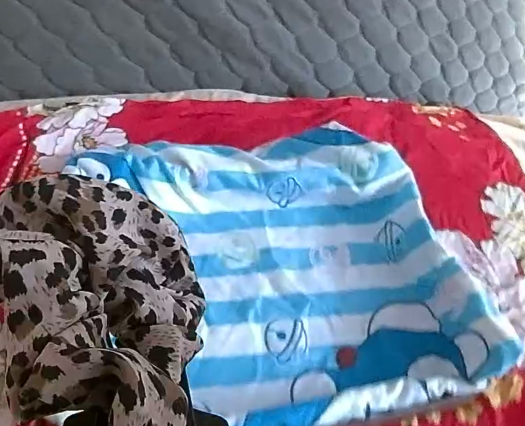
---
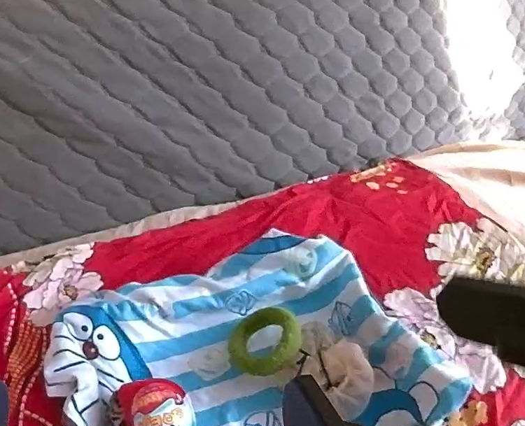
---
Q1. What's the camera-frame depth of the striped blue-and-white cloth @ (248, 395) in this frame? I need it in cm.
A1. 37.8 centimetres

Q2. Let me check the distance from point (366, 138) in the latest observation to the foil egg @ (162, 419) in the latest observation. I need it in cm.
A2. 62.3 centimetres

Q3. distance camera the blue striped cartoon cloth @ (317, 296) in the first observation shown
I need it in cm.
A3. 34.1 centimetres

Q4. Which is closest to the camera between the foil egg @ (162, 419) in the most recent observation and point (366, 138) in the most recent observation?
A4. The foil egg @ (162, 419) in the most recent observation

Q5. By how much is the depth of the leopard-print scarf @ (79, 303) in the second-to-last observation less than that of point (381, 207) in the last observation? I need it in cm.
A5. 50.0 centimetres

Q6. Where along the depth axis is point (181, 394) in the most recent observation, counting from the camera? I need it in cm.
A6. 32.6 centimetres

